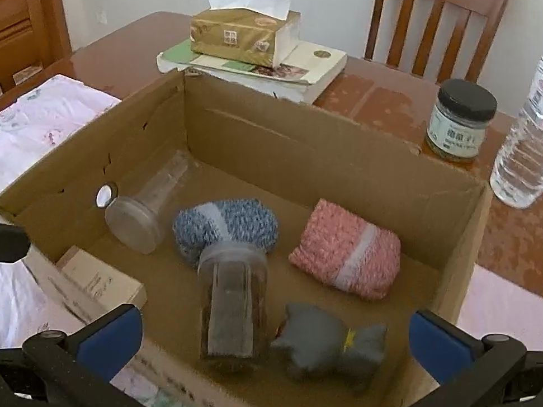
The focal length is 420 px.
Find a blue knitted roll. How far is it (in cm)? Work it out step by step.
Location: (227, 223)
Opposite edges: (174, 239), (277, 219)
Apparent span = √((277 - 174)² + (239 - 219)²) = 105 px
True span ≈ 8.4 cm
Depth = focal length · true span / apparent span = 420 · 8.4 / 105 = 33.6 cm
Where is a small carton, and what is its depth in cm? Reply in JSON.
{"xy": [99, 279], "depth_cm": 29.5}
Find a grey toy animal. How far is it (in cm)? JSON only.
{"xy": [328, 349], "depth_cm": 25.6}
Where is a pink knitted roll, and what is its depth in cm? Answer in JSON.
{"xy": [348, 251], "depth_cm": 31.7}
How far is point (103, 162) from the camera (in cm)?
32.9
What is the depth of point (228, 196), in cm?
39.8
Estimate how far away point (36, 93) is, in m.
0.52
